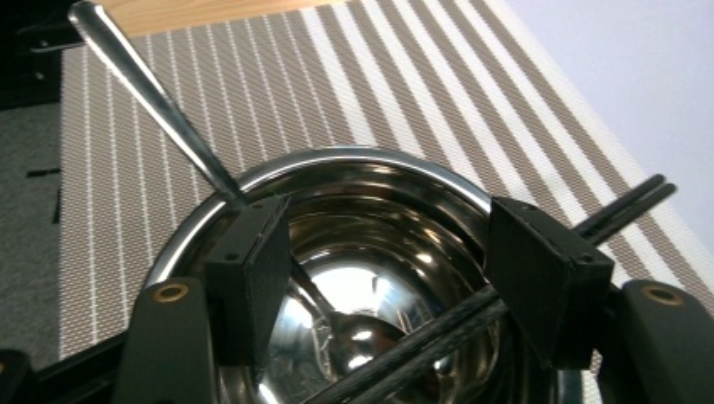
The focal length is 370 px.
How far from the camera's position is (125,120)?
0.681ft

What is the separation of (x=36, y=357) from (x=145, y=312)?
0.970 meters

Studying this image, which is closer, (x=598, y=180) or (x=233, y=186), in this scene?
(x=233, y=186)

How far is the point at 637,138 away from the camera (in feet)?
0.721

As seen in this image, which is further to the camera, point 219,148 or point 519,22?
point 519,22

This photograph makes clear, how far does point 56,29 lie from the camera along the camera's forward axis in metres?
1.147

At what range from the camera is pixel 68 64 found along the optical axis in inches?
8.84

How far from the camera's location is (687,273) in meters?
0.182

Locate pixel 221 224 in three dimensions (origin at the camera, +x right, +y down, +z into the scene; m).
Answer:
(-0.048, 0.008, 0.129)

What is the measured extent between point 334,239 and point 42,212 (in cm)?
105.6

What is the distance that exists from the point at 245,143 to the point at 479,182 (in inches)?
5.17

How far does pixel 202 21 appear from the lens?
0.265 metres

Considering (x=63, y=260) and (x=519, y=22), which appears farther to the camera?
(x=519, y=22)

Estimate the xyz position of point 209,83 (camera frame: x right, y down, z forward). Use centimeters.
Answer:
(-9.1, -7.3, 22.3)

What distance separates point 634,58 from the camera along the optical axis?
25.3cm

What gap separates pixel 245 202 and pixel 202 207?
0.047 feet

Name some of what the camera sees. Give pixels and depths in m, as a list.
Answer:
- bowl [371,169]: 0.143 m

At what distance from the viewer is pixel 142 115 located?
0.689ft
